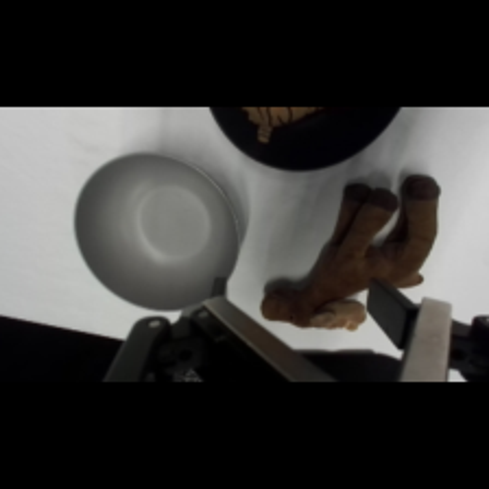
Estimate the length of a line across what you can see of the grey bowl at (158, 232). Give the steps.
Real span ≈ 16.9 cm
Edges: (158, 158), (158, 308)
Apparent span = 308 - 158 = 150 px
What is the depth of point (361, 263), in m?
0.278
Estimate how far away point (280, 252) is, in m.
0.333
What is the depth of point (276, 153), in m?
0.247
